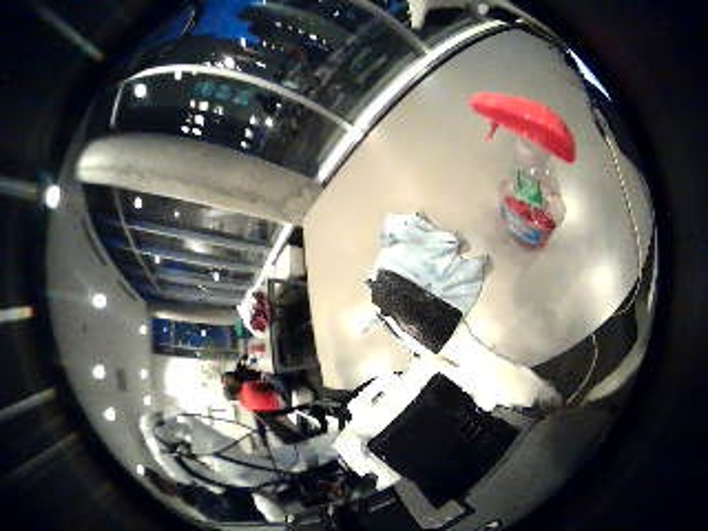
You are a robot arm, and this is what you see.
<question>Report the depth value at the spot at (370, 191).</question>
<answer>Along the camera's viewing axis, the spot at (370, 191) is 605 mm out.</answer>
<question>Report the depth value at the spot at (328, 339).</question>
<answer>Along the camera's viewing axis, the spot at (328, 339) is 656 mm out.</answer>
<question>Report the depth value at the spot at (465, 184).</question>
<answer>Along the camera's viewing axis, the spot at (465, 184) is 339 mm out.</answer>
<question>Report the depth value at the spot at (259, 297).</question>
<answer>Along the camera's viewing axis, the spot at (259, 297) is 1659 mm out.</answer>
